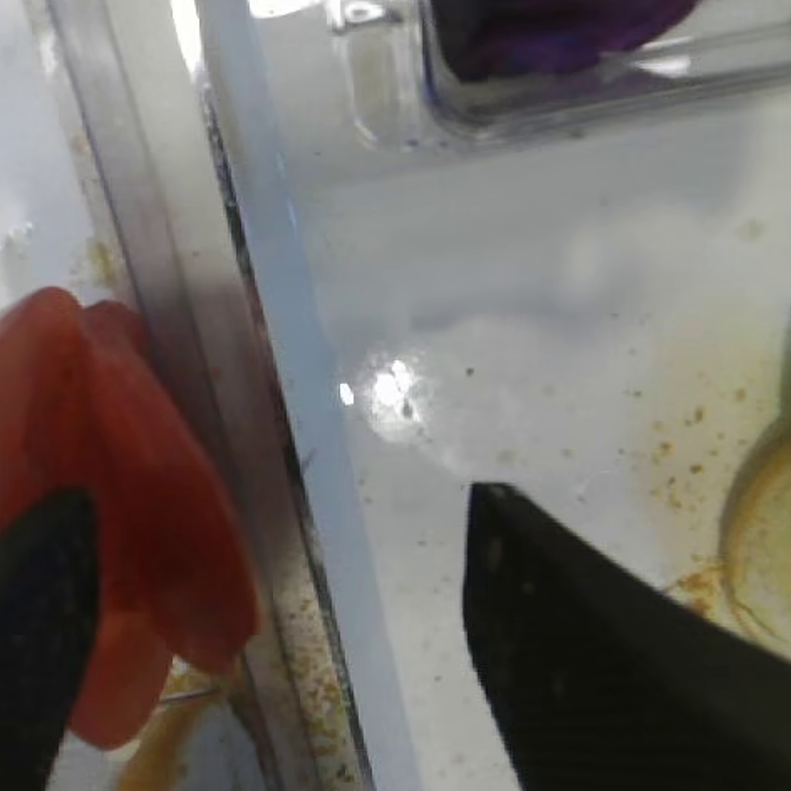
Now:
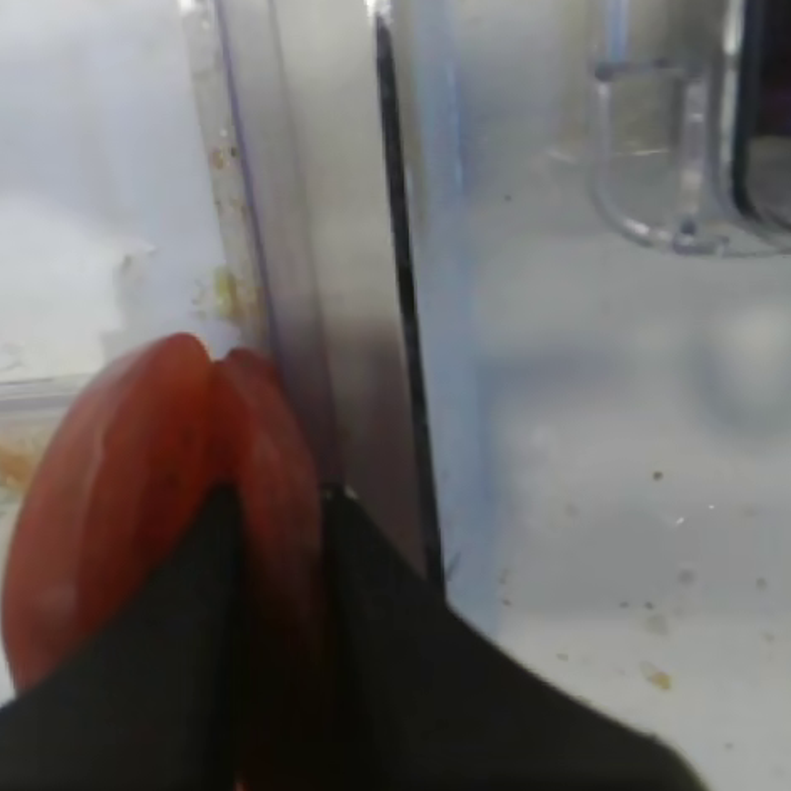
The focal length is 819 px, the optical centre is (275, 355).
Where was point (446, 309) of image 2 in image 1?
[282, 252]
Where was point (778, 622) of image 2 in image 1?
[582, 483]
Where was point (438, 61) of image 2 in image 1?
[245, 47]
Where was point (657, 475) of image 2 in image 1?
[470, 370]
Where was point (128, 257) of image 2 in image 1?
[9, 237]
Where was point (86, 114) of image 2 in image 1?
out of view
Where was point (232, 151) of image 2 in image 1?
[87, 138]
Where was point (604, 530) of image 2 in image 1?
[434, 425]
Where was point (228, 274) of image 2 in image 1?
[98, 243]
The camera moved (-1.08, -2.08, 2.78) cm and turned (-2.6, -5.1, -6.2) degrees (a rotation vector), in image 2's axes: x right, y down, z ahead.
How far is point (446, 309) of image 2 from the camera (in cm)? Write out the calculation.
Match in image 1: (282, 252)
Lens distortion: small
Corrected for the turn = (282, 252) rotated by (2.6, 5.1, 6.2) degrees = (369, 219)
Shift in y = 219 - 309 = -90 px
Pixels from centre = 219 - 355 = -136 px
Depth = (focal length * move down - pixels from centre * move ahead) / shift = (819 * (-2.08) - (-136) * 2.78) / (-90) = (-1703.52 - (-378.08)) / (-90) = -1325.44 / (-90) = 14.7 cm
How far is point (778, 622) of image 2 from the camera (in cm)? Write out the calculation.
Match in image 1: (582, 483)
Lens distortion: small
Corrected for the turn = (582, 483) rotated by (2.6, 5.1, 6.2) degrees = (651, 487)
Shift in y = 487 - 622 = -135 px
Pixels from centre = 487 - 355 = 132 px
Depth = (focal length * move down - pixels from centre * move ahead) / shift = (819 * (-2.08) - 132 * 2.78) / (-135) = (-1703.52 - 366.96) / (-135) = -2070.48 / (-135) = 15.3 cm
